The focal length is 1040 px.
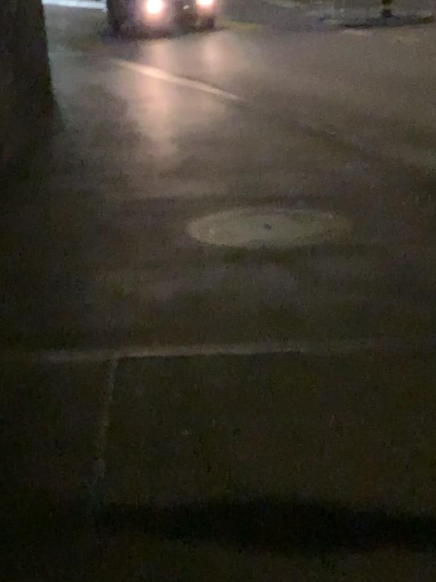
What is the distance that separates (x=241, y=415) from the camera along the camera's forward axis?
3.61 meters

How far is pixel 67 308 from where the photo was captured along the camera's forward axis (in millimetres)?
4782

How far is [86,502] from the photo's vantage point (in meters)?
3.03

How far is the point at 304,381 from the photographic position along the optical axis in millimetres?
3888

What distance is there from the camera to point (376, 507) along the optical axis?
2.98m

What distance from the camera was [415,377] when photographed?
3919 mm

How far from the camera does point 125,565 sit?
2.70 meters
